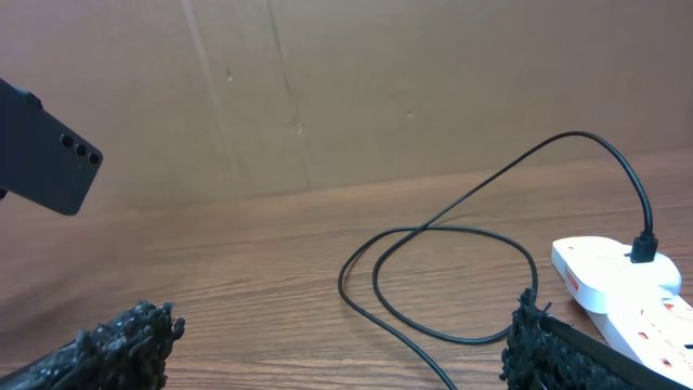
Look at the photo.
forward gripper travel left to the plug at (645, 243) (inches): 6.1
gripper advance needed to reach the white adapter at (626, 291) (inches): 5.5
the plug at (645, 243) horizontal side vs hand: right
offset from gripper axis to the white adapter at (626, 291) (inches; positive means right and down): (8.4, 4.2)
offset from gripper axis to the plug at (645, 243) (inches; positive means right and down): (9.0, 2.9)
